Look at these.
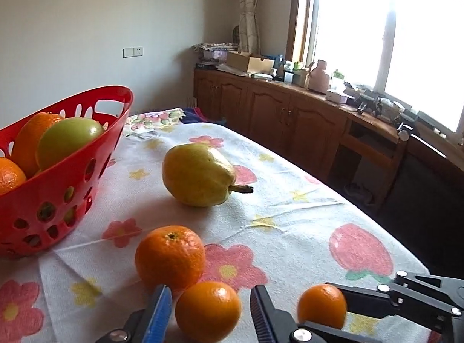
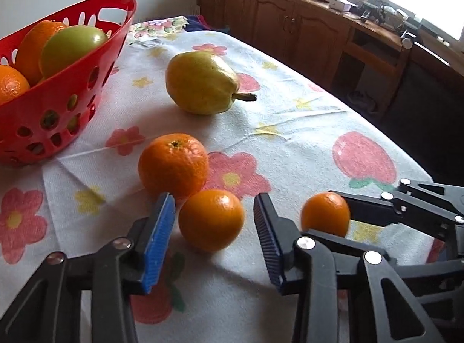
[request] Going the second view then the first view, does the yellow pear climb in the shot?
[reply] no
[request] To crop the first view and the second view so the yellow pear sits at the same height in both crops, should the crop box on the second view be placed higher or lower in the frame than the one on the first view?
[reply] higher
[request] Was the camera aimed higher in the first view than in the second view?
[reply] yes
